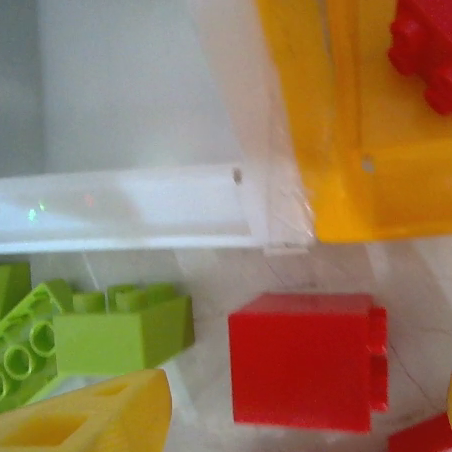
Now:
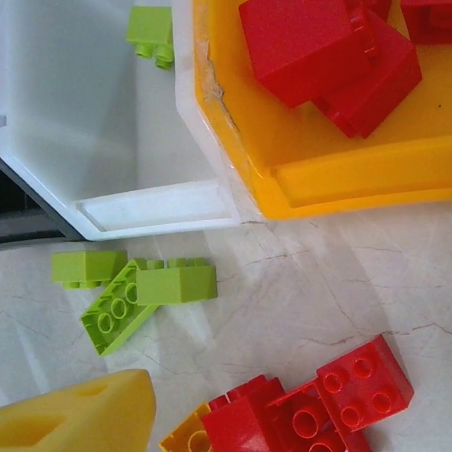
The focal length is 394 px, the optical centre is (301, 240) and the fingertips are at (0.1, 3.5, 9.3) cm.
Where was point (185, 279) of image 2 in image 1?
[150, 331]
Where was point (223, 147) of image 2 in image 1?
[282, 105]
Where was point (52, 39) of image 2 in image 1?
out of view
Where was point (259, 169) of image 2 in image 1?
[342, 152]
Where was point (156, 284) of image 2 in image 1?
[95, 338]
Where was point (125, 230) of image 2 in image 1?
[29, 242]
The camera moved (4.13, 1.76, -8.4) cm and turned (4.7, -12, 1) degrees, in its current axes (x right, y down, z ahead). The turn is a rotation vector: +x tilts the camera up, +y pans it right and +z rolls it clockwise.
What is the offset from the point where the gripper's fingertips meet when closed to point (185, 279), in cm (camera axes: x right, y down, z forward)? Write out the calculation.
Match in image 1: (150, 331)
Lens distortion: small
Corrected for the turn = (150, 331) rotated by (-4.7, 12, -1) degrees = (238, 362)
Parallax in y = 362 - 279 = 83 px
Pixels from centre = 362 - 240 = 122 px
Depth = (focal length * move down - pixels from centre * move ahead) / parallax = (394 * 1.76 - 122 * (-8.4)) / 83 = (693.44 - (-1024.8)) / 83 = 1718.24 / 83 = 20.7 cm
Right of the camera = (x - centre x) * depth / focal length = (185 - 301) * 20.7 / 394 = -6.1 cm
Down from the camera = (y - centre y) * depth / focal length = (279 - 240) * 20.7 / 394 = 2.0 cm
From the fingertips = (right, down, depth) - fingertips = (-6.1, 2.0, 20.7) - (0.1, 3.5, 9.3) = (-6.2, -1.5, 11.4) cm
Between the fingers? no
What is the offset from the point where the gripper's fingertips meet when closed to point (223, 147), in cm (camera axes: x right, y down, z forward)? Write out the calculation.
Match in image 1: (282, 105)
Lens distortion: small
Corrected for the turn = (282, 105) rotated by (-4.7, 12, -1) degrees = (363, 139)
Parallax in x = 363 - 223 = 140 px
Pixels from centre = 363 - 301 = 62 px
Depth = (focal length * move right - pixels from centre * move ahead) / parallax = (394 * 4.13 - 62 * (-8.4)) / 140 = (1627.22 - (-520.8)) / 140 = 2148.02 / 140 = 15.3 cm
Right of the camera = (x - centre x) * depth / focal length = (223 - 301) * 15.3 / 394 = -3.0 cm
Down from the camera = (y - centre y) * depth / focal length = (147 - 240) * 15.3 / 394 = -3.6 cm
From the fingertips = (right, down, depth) - fingertips = (-3.0, -3.6, 15.3) - (0.1, 3.5, 9.3) = (-3.1, -7.1, 6.0) cm
Between the fingers? no
